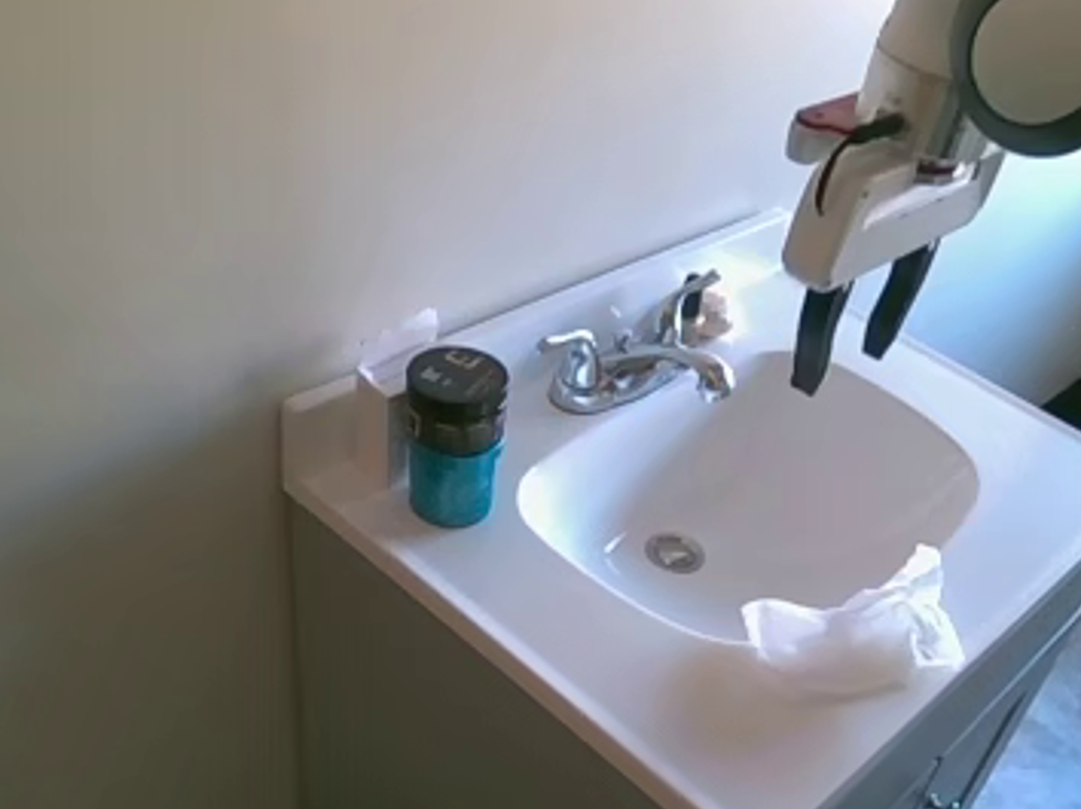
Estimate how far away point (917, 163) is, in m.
0.73
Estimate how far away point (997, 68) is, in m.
0.58
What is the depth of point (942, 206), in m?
0.79
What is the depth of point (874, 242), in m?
0.75
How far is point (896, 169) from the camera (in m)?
0.72
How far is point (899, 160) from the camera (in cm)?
72.1
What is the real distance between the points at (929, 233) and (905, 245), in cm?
2.9
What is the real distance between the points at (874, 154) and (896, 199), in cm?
3.9
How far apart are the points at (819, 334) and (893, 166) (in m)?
0.12
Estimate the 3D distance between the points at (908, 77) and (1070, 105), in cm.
14.5
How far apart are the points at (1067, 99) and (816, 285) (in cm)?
19.0
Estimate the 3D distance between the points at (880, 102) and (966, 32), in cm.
12.0
